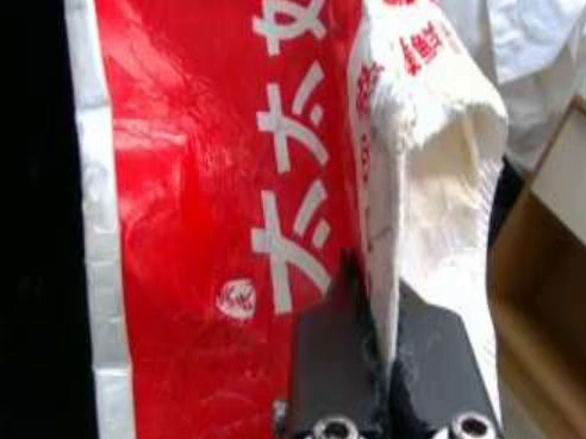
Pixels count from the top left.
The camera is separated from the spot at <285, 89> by 16 centimeters.
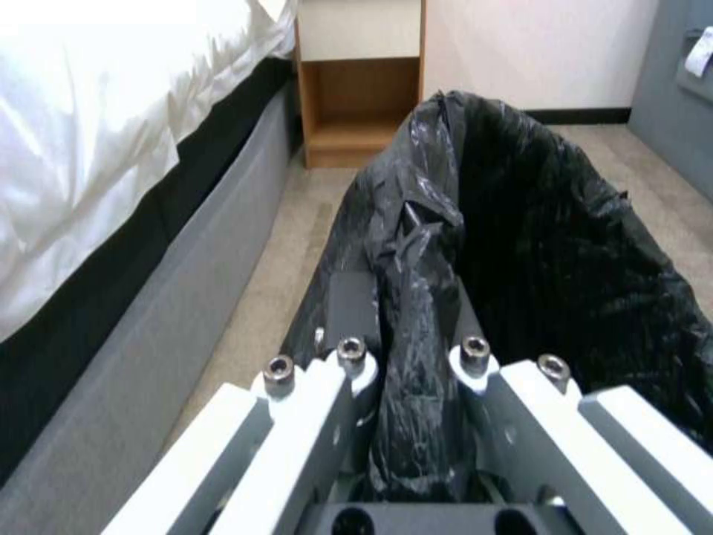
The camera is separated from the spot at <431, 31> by 136 centimeters.
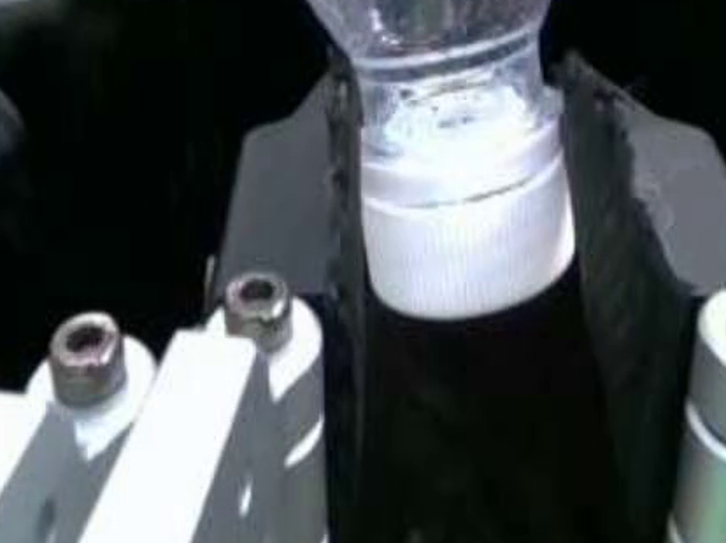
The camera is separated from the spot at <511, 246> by 12 centimeters.
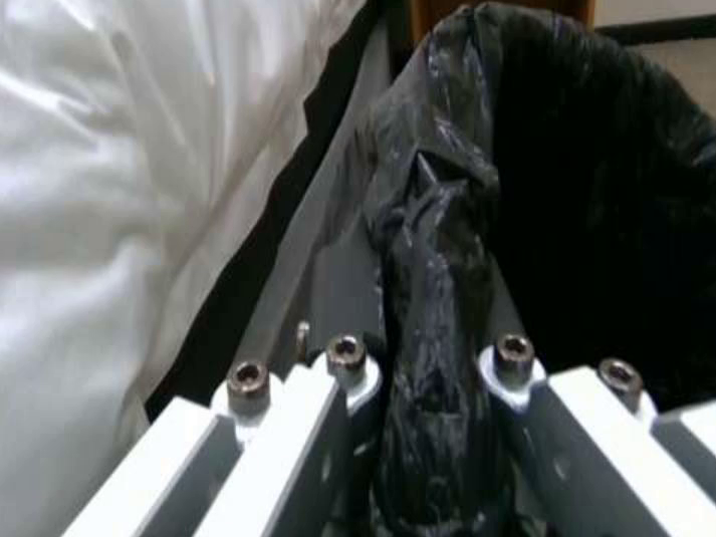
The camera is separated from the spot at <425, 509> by 8 centimeters.
